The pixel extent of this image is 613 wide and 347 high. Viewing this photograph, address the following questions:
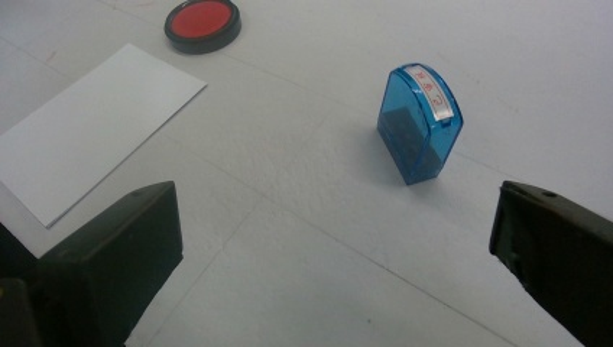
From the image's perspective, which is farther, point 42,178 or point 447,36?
point 447,36

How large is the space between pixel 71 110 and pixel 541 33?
1.280 feet

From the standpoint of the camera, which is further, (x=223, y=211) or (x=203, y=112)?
(x=203, y=112)

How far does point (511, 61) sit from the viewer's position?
0.798 feet

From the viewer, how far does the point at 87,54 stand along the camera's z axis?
0.291 metres

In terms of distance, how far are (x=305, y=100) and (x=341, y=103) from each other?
2.7 cm

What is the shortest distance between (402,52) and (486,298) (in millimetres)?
190

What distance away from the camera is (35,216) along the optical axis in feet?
0.677

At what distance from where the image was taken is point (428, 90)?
157 mm

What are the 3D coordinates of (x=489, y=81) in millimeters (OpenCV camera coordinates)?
(138, -69, 234)

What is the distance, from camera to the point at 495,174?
19.5cm

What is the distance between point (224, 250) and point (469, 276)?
136mm

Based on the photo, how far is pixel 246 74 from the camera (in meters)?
0.259

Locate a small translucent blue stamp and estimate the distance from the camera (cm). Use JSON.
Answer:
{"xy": [421, 122], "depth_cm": 15.6}

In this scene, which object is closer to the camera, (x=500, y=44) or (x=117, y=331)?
(x=117, y=331)

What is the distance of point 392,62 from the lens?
252 millimetres

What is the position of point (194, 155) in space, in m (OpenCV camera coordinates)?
(-0.078, -0.012, 0.221)

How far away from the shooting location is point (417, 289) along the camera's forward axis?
0.543 feet
